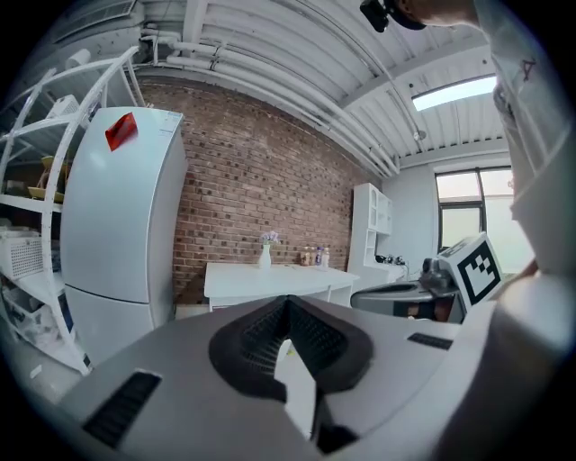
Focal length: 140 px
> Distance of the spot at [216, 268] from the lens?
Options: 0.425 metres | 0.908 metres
0.908 metres
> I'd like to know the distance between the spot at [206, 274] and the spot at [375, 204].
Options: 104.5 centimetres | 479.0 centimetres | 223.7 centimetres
223.7 centimetres
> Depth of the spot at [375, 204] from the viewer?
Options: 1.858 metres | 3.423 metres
1.858 metres
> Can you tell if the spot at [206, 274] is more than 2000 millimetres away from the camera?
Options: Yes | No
No
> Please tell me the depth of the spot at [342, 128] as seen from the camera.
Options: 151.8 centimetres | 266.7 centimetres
151.8 centimetres
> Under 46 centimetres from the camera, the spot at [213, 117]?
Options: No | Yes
No
